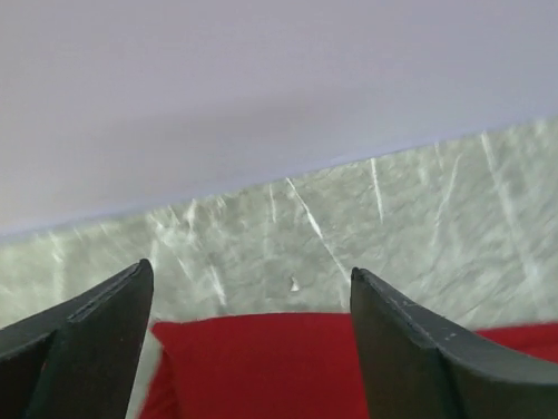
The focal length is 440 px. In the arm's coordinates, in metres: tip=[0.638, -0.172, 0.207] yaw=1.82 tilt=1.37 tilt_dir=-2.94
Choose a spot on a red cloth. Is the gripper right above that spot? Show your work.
Red cloth: pixel (255, 403)
Going straight down, the gripper lands at: (203, 361)
Gap right in the picture ≈ 0.038 m
Gap up in the picture ≈ -0.026 m
Picture right, in the arm's axes = (cos(yaw), sin(yaw)) = (cos(1.82), sin(1.82)) = (-0.247, 0.969)
Picture up, in the arm's axes = (-sin(yaw), cos(yaw)) = (-0.969, -0.247)
Move = gap right × picture right + gap up × picture up = 0.038 × (-0.247, 0.969) + (-0.026) × (-0.969, -0.247) = (0.016, 0.043) m
Target = tip + move = (0.638, -0.172) + (0.016, 0.043) = (0.654, -0.129) m
Distance to move = √(0.016² + 0.043²) = 0.046 m
Lined up (within 0.02 m)? 0.046 ≥ 0.02, so no
